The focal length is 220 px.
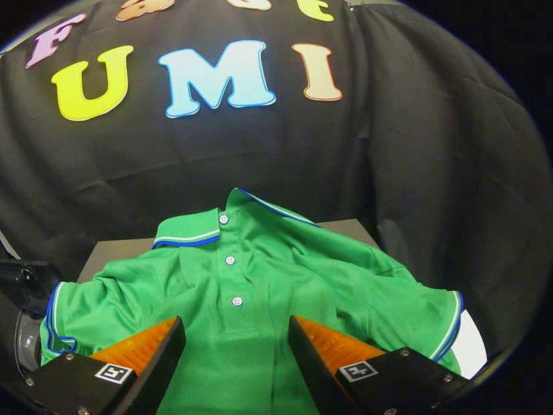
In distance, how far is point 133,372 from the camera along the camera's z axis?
0.050m

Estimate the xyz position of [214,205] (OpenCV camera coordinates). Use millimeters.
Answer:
(-226, -11, 788)

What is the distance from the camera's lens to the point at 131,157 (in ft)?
2.012

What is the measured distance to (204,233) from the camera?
0.212 metres

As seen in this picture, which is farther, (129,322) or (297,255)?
(297,255)

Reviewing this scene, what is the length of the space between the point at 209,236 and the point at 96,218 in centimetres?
72.7

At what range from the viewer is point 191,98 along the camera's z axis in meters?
0.600

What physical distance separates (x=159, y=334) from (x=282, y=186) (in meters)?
0.771

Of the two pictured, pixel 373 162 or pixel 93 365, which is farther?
pixel 373 162

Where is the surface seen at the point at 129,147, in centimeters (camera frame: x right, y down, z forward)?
(-48.0, -25.0, 59.9)

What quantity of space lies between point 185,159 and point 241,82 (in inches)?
14.40

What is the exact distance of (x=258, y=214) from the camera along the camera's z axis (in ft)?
0.758

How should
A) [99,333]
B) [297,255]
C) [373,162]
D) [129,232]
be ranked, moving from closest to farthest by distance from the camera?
[99,333]
[297,255]
[129,232]
[373,162]

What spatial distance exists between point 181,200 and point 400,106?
37.02 inches

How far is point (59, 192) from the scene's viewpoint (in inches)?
19.91

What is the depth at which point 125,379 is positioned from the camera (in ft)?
0.136

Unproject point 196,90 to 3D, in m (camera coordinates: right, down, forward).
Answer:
(-0.239, -0.451, 0.593)

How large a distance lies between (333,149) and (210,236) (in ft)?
2.484

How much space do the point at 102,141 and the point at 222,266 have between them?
72.1 cm

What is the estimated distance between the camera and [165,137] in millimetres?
632

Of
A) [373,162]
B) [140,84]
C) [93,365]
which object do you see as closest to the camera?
[93,365]

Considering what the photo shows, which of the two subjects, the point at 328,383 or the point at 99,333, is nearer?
the point at 328,383

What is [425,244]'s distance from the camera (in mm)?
710
